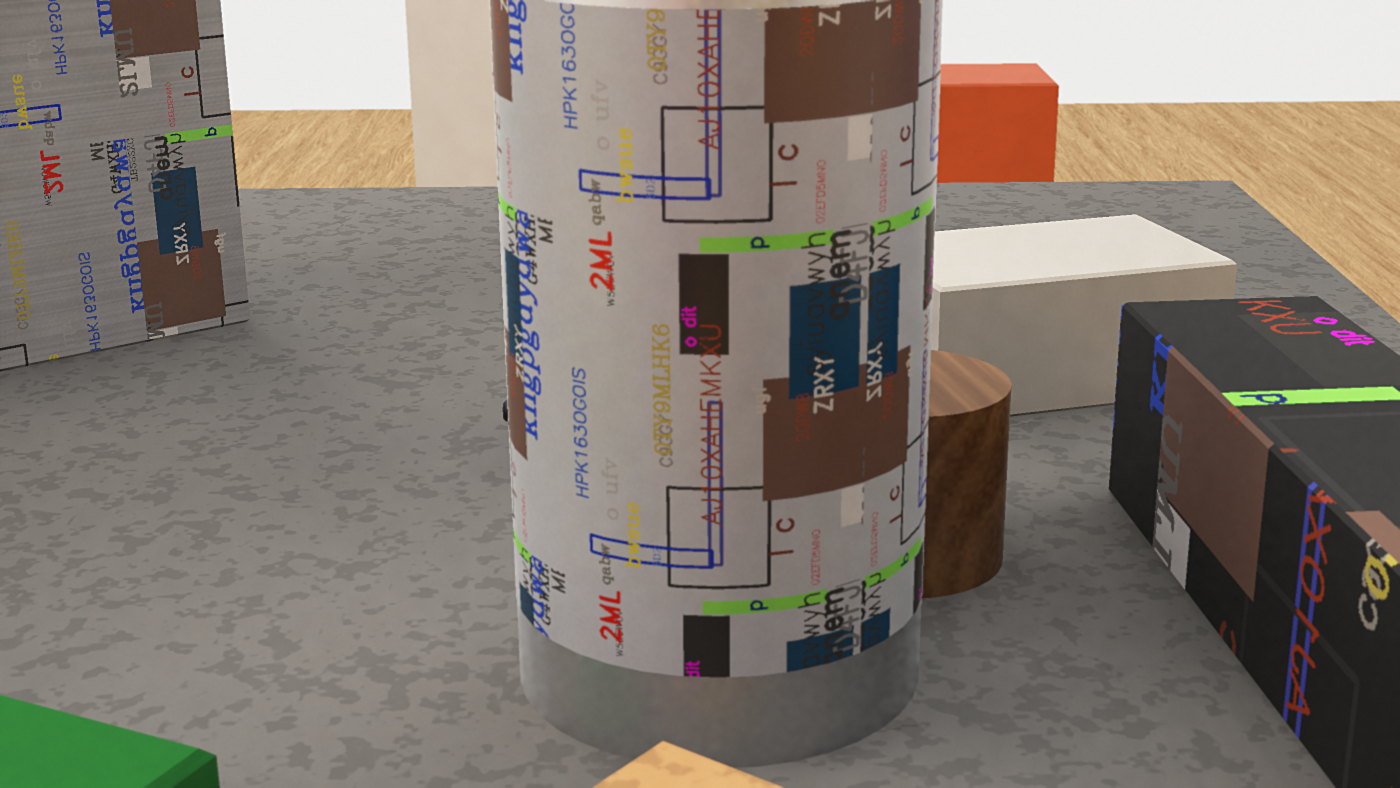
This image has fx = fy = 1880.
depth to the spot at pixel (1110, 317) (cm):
41.2
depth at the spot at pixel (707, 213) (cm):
24.7
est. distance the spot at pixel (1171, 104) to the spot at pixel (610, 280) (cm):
482.6
